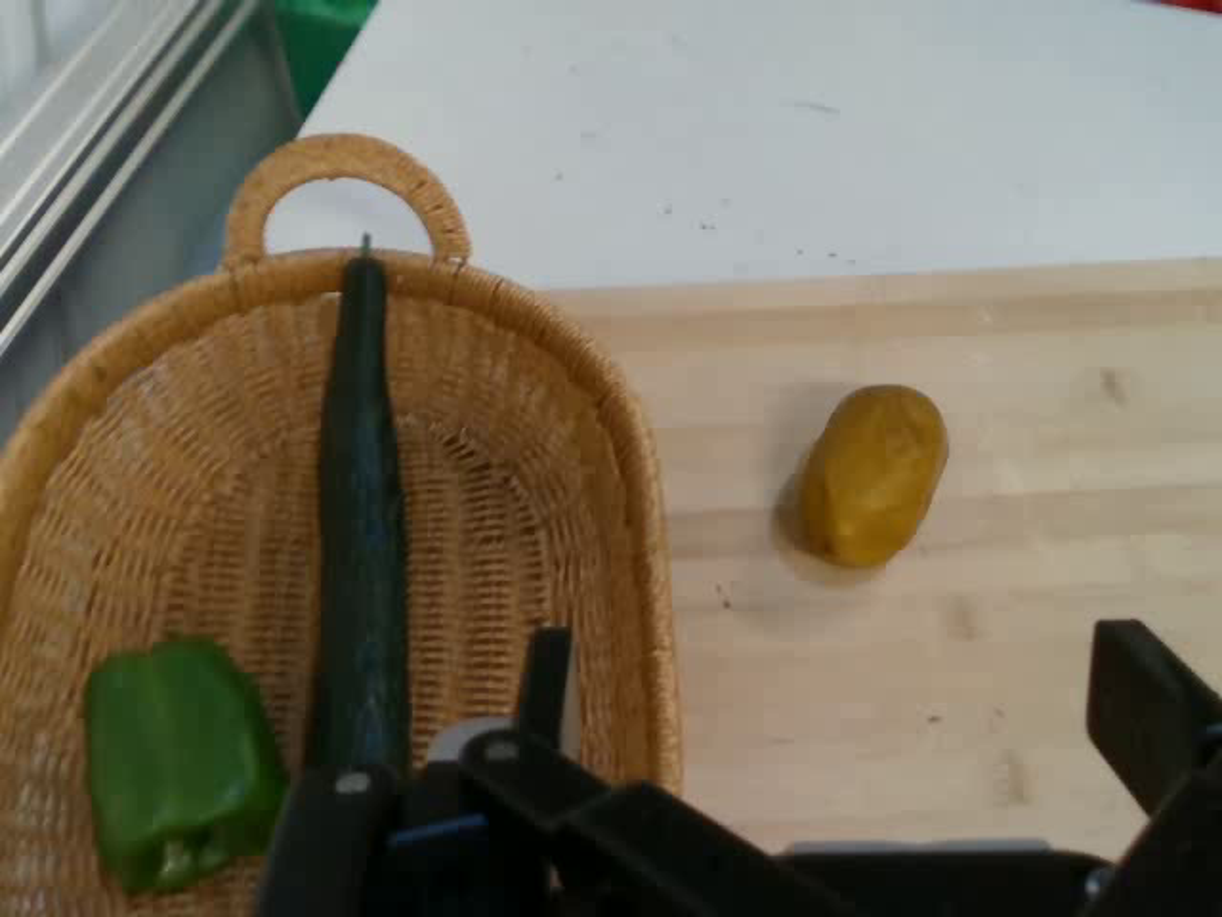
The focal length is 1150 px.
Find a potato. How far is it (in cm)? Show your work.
Position in the image: (873, 476)
Endpoints: (819, 559), (922, 394)
Size in the image = √((922 - 819)² + (559 - 394)²) = 195 px
Real size ≈ 8.9 cm
Depth = focal length · real size / size in the image = 1150 · 8.9 / 195 = 52.5 cm
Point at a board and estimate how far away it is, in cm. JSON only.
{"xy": [993, 652], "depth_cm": 51.6}
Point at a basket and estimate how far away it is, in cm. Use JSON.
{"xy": [174, 480], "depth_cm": 52.3}
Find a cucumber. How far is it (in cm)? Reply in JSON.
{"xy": [359, 537], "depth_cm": 45.5}
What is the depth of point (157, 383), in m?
0.52
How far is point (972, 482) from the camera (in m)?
0.56
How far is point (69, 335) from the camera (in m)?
0.84
